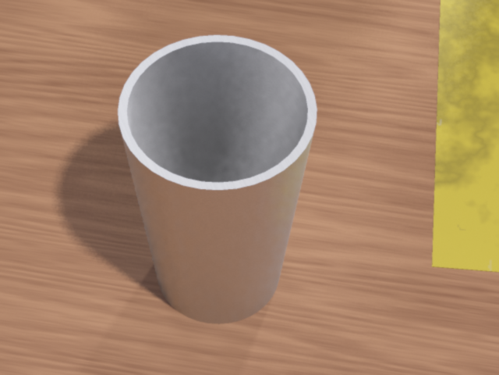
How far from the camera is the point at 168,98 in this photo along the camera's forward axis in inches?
23.80

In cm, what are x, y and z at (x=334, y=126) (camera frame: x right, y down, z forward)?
(3.5, -2.5, 69.7)

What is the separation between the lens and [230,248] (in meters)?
0.59

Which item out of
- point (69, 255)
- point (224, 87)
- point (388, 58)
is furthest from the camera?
point (388, 58)

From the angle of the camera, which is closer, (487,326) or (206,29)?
(487,326)

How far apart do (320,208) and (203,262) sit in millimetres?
88

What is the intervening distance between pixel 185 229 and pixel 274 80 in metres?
0.06

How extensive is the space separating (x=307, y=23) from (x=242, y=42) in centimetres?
14.1

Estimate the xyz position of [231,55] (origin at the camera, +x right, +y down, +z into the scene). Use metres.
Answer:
(-0.006, -0.046, 0.597)

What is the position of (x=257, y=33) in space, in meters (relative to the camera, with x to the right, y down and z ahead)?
(0.003, -0.065, 0.726)

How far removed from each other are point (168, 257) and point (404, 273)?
0.10 m

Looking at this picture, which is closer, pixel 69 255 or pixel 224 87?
pixel 224 87

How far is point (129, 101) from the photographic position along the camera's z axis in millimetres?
579

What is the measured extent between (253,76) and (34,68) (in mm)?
145

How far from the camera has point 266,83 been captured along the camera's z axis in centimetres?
60.0

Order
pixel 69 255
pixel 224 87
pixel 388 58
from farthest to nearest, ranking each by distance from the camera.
1. pixel 388 58
2. pixel 69 255
3. pixel 224 87

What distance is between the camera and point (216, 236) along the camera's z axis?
582 millimetres

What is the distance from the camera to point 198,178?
0.64m

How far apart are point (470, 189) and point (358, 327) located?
80 millimetres

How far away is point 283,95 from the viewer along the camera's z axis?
23.50 inches

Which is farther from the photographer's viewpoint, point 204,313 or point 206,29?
point 206,29

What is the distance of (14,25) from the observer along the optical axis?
728mm

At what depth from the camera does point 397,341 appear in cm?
63.6
